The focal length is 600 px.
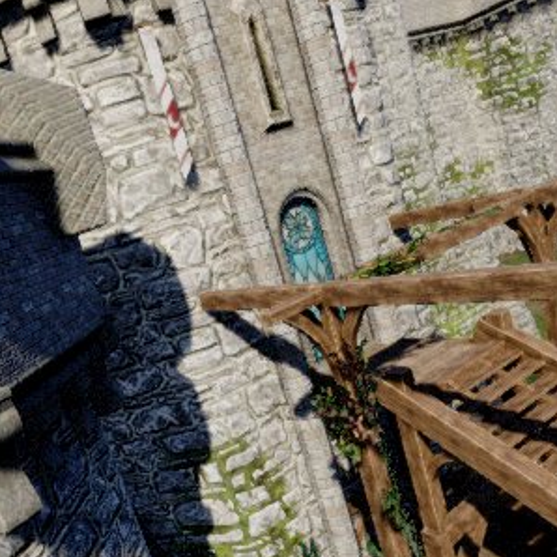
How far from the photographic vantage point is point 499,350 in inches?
495

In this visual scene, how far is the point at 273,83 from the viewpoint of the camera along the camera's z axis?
43.9 ft

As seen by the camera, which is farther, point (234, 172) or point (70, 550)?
point (234, 172)

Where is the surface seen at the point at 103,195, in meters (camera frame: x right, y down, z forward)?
(-2.41, -1.11, 8.05)

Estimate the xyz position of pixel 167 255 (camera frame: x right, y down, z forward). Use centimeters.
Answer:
(-226, -43, 1179)

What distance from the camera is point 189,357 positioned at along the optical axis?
1205cm

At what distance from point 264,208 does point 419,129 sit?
10.5m

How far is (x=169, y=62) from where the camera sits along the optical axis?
11994 mm

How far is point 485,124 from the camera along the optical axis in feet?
124

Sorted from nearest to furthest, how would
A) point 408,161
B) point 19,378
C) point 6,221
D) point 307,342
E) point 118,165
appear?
point 19,378 → point 6,221 → point 118,165 → point 307,342 → point 408,161

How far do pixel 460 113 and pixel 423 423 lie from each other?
97.9 ft

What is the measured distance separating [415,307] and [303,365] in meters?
4.46

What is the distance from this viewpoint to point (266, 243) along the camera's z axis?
12493 millimetres

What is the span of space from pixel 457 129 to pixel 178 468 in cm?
2968

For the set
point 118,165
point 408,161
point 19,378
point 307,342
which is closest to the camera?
point 19,378

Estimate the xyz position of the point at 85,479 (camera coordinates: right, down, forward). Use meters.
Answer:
(-2.59, 2.68, 7.42)

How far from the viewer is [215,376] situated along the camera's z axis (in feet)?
40.2

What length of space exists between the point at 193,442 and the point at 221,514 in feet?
5.95

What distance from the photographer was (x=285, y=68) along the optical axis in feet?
45.1

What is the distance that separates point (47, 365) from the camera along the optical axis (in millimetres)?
6443

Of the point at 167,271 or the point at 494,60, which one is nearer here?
the point at 167,271

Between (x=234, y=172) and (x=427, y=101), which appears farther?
(x=427, y=101)

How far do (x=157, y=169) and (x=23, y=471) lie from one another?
7.29m
